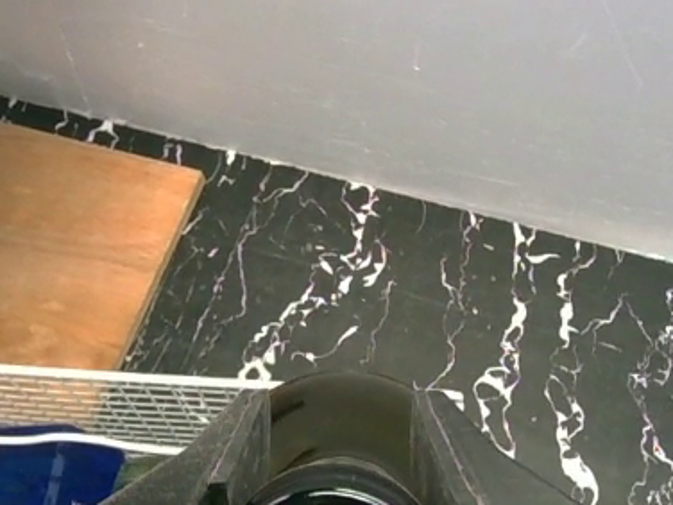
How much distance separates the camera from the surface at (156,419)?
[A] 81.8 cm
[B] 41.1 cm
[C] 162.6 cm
B
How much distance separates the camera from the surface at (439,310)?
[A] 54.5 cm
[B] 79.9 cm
A
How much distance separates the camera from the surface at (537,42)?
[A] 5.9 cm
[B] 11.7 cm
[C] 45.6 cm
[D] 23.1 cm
C
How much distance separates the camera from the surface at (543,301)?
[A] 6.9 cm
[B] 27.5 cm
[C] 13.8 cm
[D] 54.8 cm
D
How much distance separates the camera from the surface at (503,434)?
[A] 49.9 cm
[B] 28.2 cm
A
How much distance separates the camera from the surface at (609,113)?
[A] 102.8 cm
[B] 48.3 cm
B
